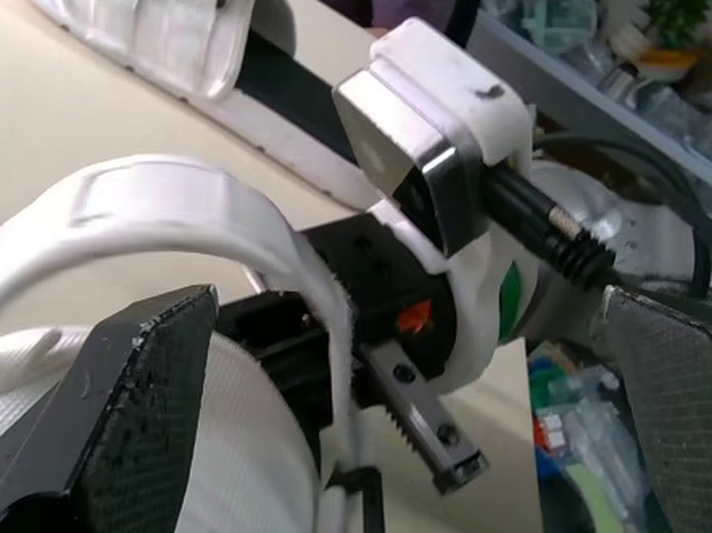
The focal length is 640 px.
How far is the point at x=107, y=371 to the white strap at x=158, y=211?
(A) 1 inch (B) 2 inches (C) 4 inches (D) 7 inches
B
Find the depth of the white strap at x=158, y=211. I need it in inches. No need to be exact.
5 inches.
Guess how far the point at x=239, y=387 is from the lens. I need it in inches. No need to be exact.
6 inches.
